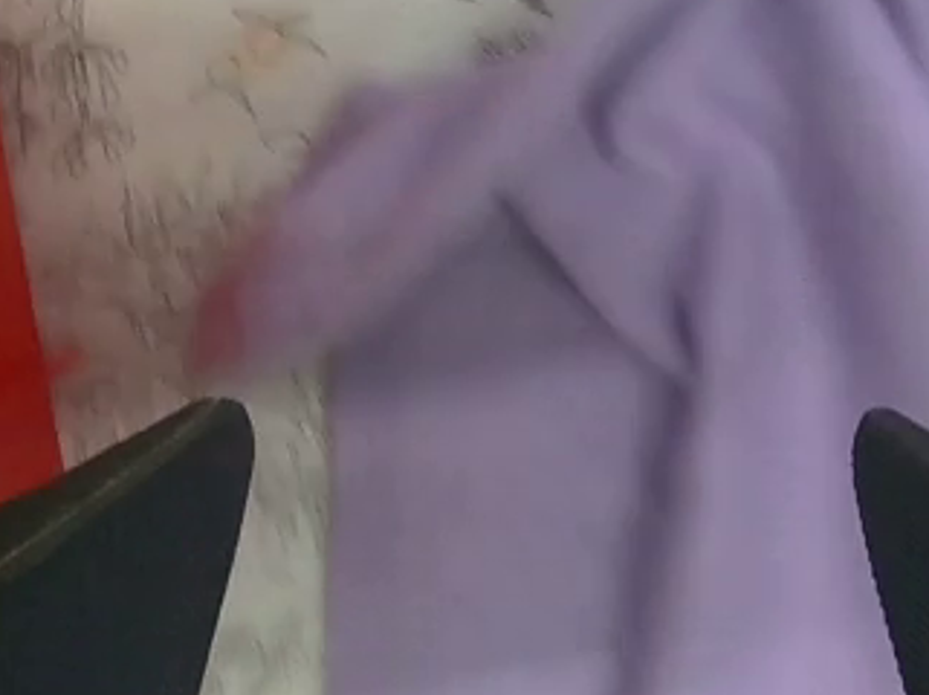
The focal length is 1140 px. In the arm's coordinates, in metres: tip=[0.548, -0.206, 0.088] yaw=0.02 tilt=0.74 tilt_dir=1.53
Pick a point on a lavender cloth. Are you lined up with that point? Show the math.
Lavender cloth: pixel (860, 149)
Spot straight below the gripper: (526, 338)
Error right in the image: about 0.062 m
Error up in the image: about 0.037 m
Image right, in the arm's axes = (cos(yaw), sin(yaw)) = (cos(0.02), sin(0.02)) = (1.000, 0.020)
Image up, in the arm's axes = (-sin(yaw), cos(yaw)) = (-0.020, 1.000)
Move = error right * image right + error up * image up = 0.062 * (1.000, 0.020) + 0.037 * (-0.020, 1.000) = (0.061, 0.038) m
Goal = tip + move = (0.548, -0.206) + (0.061, 0.038) = (0.609, -0.168) m
Length of the move = sqrt(0.061^2 + 0.038^2) = 0.072 m
Lined up (within 0.02 m)? 0.072 >= 0.02, so no
